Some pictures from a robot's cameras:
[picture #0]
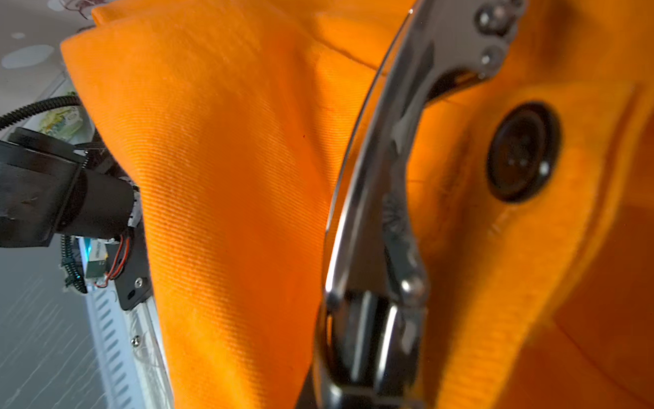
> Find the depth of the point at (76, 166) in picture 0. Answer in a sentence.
From the lens, the point at (76, 166) in picture 0 is about 32.8 centimeters away.
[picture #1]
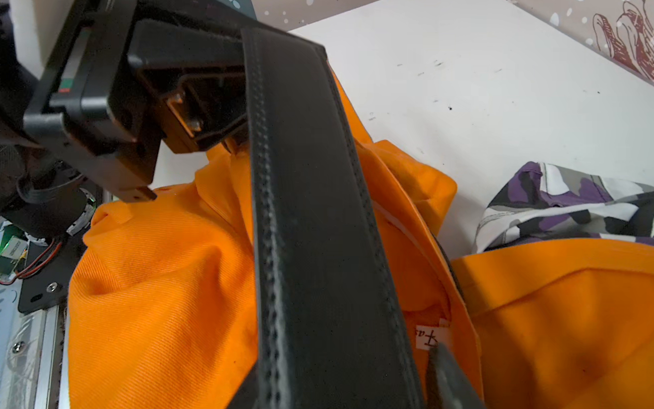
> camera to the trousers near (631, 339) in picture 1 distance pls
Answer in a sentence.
From the lens, the trousers near (631, 339) in picture 1 is about 20.5 centimeters away.
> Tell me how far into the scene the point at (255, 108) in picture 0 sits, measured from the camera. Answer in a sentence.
Looking through the camera, the point at (255, 108) in picture 0 is about 14.2 centimeters away.
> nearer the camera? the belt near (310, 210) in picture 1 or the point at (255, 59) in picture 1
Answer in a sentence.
Of the point at (255, 59) in picture 1 and the belt near (310, 210) in picture 1, the one nearer the lens is the belt near (310, 210) in picture 1.
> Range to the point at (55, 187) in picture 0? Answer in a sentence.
The distance between the camera and the point at (55, 187) in picture 0 comes out to 31.0 centimeters.
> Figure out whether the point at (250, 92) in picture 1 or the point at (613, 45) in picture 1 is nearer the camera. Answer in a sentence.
Comparing how far the point at (613, 45) in picture 1 and the point at (250, 92) in picture 1 are from the camera, the nearer is the point at (250, 92) in picture 1.
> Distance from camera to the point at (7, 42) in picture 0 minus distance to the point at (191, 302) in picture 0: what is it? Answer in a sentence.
Depth-wise, the point at (7, 42) in picture 0 exceeds the point at (191, 302) in picture 0 by 38.8 centimeters.
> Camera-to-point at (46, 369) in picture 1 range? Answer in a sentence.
Seen from the camera, the point at (46, 369) in picture 1 lies at a depth of 34.8 centimeters.
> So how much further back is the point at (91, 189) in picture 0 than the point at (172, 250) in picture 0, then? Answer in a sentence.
The point at (91, 189) in picture 0 sits deeper in the scene than the point at (172, 250) in picture 0, by 23.1 centimeters.
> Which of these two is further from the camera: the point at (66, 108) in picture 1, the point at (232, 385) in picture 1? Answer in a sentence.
Comparing the point at (66, 108) in picture 1 with the point at (232, 385) in picture 1, the object at greater depth is the point at (232, 385) in picture 1.
